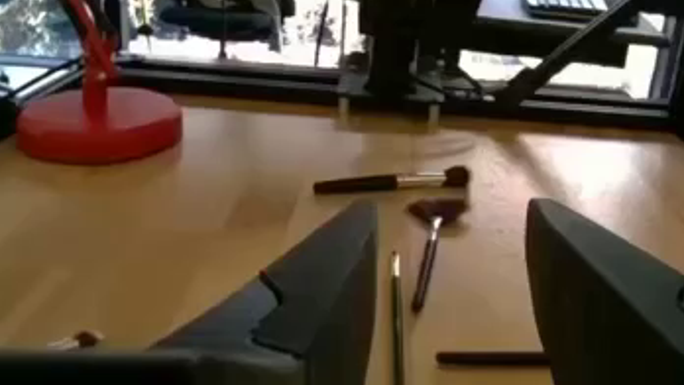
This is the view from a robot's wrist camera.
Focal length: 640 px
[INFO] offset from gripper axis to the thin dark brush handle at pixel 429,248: Right 11 mm, down 192 mm.
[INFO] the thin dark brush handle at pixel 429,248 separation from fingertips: 361 mm.
